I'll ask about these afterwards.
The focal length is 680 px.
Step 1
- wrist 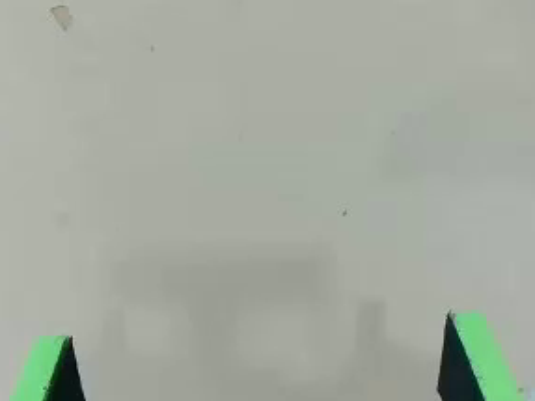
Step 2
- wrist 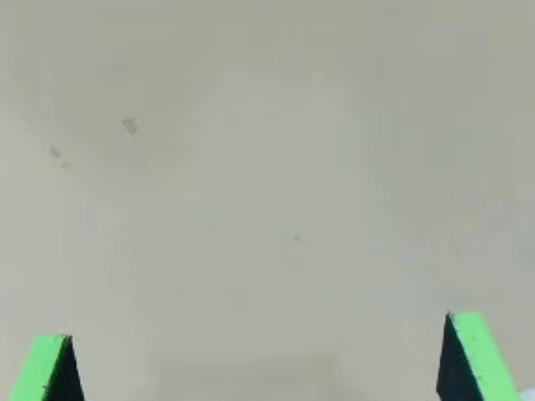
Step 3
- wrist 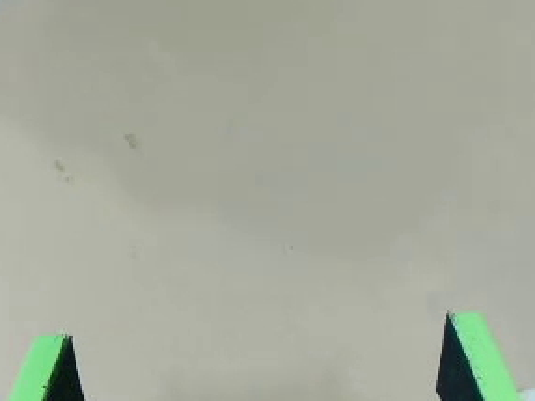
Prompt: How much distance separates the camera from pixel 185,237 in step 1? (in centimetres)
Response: 25.2

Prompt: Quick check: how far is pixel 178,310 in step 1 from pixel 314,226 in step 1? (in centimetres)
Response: 6.0

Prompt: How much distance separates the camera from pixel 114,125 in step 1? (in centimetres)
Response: 25.7

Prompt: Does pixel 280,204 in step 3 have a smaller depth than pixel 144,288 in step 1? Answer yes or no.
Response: No.

